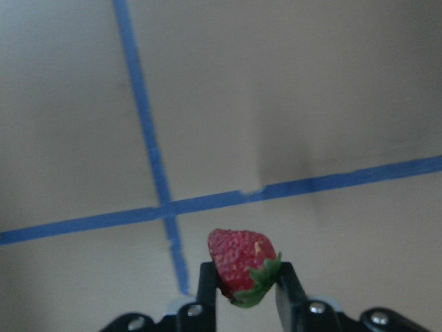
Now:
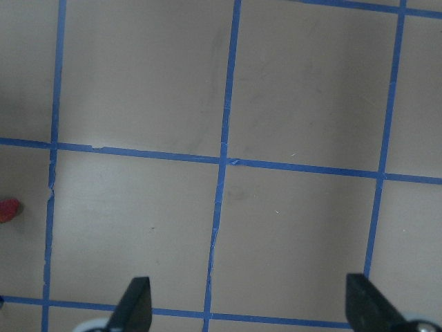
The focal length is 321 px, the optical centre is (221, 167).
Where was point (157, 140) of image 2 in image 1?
[382, 139]
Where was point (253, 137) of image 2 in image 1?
out of view
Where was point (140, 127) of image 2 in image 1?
[335, 121]
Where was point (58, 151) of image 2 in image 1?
[179, 218]
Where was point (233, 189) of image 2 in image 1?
out of view
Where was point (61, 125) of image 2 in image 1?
[171, 165]
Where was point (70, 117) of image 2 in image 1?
[183, 145]
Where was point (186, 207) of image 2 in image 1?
out of view
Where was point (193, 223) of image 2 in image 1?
out of view
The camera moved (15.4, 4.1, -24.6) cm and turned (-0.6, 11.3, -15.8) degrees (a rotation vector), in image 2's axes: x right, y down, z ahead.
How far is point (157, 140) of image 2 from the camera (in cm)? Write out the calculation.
In image 1: (382, 139)
Lens distortion: small
Corrected for the turn = (382, 139) rotated by (0.6, -11.3, 15.8) degrees = (312, 171)
Disparity in x = 312 - 157 = 155 px
Pixels from centre = 312 - 221 = 91 px
Depth = (focal length * move right - pixels from centre * move ahead) / disparity = (321 * 15.4 - 91 * (-24.6)) / 155 = (4943.4 - (-2238.6)) / 155 = 7182 / 155 = 46.3 cm
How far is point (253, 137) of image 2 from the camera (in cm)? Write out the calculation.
In image 1: out of view, so can't triangulate
Depth ≈ 46.6 cm
